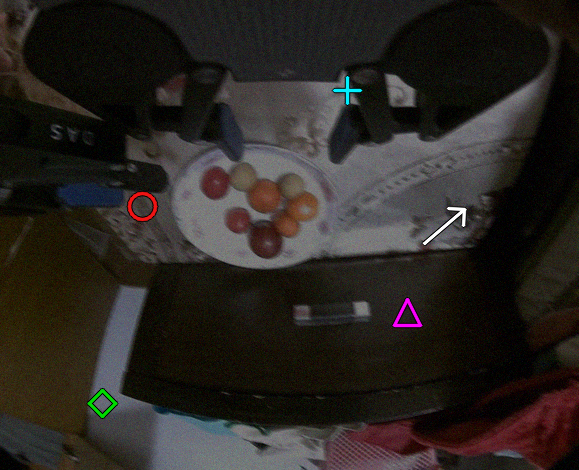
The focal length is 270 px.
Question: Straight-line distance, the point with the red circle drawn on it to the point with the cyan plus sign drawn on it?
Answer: about 11.0 inches

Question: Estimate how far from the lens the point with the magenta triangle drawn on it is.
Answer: about 11.9 inches

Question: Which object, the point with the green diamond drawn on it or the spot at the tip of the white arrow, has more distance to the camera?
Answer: the point with the green diamond drawn on it

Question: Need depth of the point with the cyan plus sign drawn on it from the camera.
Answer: about 8.4 inches

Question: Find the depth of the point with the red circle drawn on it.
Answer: about 12.4 inches

